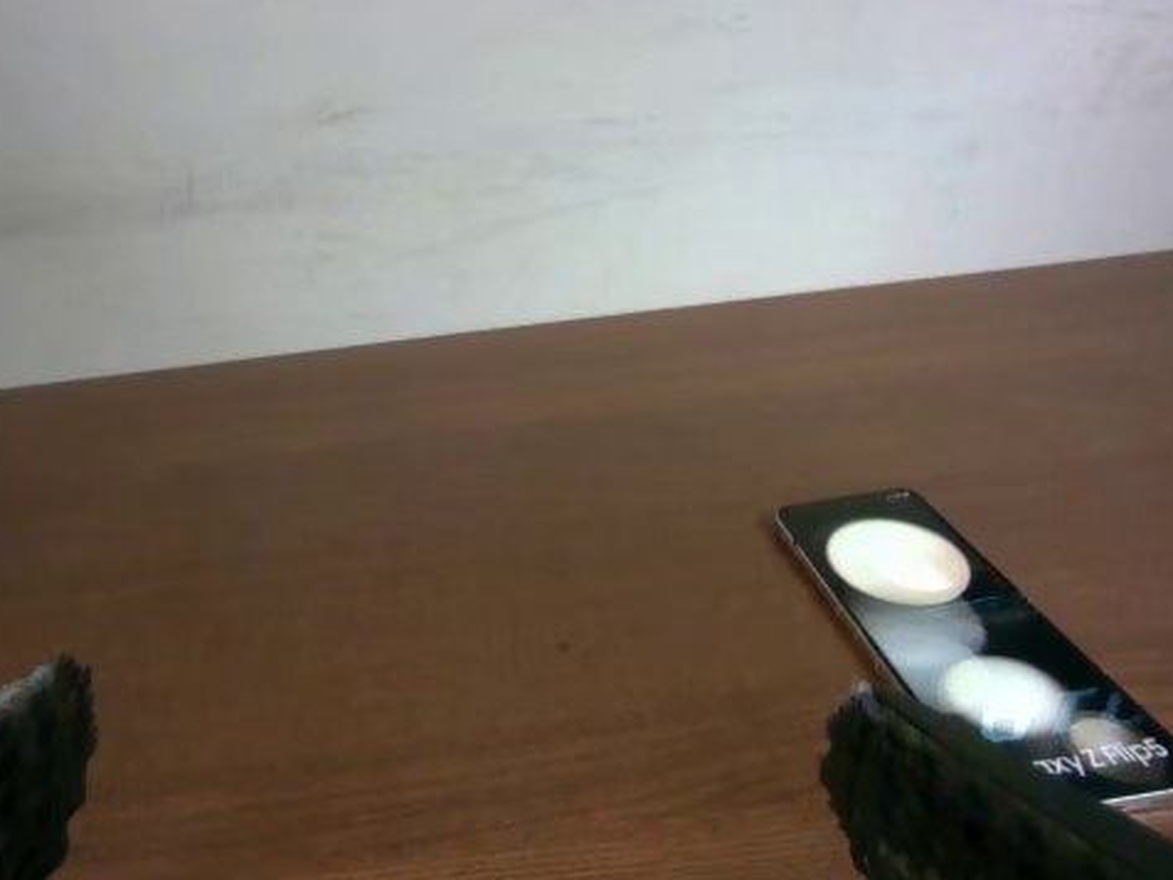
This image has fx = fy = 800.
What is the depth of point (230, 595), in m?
0.382
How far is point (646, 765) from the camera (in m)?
0.279
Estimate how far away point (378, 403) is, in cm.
53.4
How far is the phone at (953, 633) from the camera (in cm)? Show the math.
Physical span ≈ 16.6 cm
Endpoints: (815, 502), (1133, 804)
Span in the image = sqrt((1133 - 815)^2 + (804 - 502)^2) = 439 px
Distance = focal length * physical span / span in the image = 800 * 16.6 / 439 = 30.3 cm
